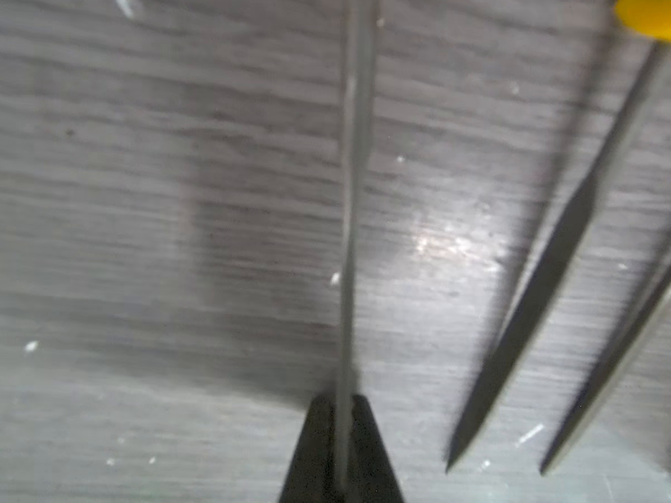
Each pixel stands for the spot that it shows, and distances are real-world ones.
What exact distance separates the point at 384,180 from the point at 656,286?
0.070m

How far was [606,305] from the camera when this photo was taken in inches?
3.55

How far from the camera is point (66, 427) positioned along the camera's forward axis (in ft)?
0.320

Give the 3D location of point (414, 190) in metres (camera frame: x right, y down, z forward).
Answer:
(0.015, -0.011, 0.070)

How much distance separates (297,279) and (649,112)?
71mm

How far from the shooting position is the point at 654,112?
0.214 ft

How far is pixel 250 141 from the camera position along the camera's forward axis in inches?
2.43

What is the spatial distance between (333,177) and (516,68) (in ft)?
0.113

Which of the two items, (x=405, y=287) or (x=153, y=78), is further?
(x=405, y=287)

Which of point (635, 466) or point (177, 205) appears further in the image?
point (635, 466)

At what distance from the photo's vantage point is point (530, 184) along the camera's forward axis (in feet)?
0.232

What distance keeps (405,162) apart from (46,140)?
6.0cm

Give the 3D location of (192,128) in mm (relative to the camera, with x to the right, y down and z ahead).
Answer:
(-23, -19, 60)

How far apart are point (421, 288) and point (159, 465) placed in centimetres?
8.6

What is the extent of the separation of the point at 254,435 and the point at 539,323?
0.077 m

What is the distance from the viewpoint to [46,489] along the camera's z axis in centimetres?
11.1

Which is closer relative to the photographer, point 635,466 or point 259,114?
point 259,114

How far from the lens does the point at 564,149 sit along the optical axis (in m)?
0.067

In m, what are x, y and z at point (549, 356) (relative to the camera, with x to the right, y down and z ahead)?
(0.054, 0.024, 0.098)

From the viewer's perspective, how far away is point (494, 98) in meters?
0.061

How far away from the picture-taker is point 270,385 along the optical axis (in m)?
0.096

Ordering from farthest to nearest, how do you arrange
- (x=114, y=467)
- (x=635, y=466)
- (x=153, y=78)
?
(x=635, y=466) → (x=114, y=467) → (x=153, y=78)

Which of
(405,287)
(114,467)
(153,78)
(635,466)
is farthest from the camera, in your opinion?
(635,466)
